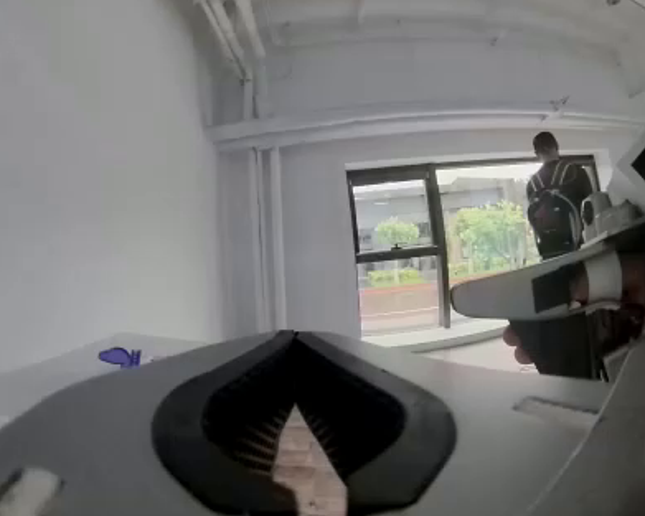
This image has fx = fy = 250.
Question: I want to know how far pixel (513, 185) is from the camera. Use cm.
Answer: 239.7 cm

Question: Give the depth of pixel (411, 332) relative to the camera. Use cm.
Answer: 246.5 cm

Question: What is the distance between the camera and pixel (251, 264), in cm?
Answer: 219.1 cm

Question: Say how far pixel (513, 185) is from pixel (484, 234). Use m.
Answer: 0.698 m

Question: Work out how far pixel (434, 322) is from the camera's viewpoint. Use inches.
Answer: 97.9 in

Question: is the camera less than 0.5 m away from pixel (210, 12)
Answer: no

